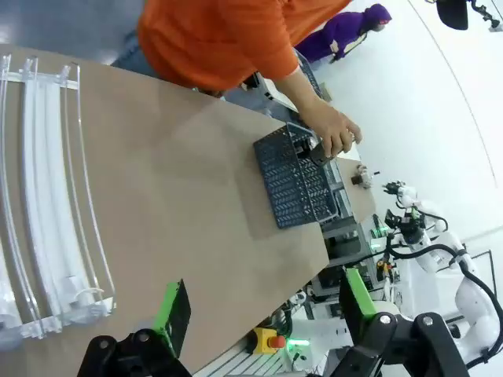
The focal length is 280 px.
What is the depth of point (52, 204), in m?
0.32
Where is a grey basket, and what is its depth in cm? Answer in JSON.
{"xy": [301, 198], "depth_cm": 77.3}
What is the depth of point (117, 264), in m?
0.39
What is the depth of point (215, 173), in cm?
66.1
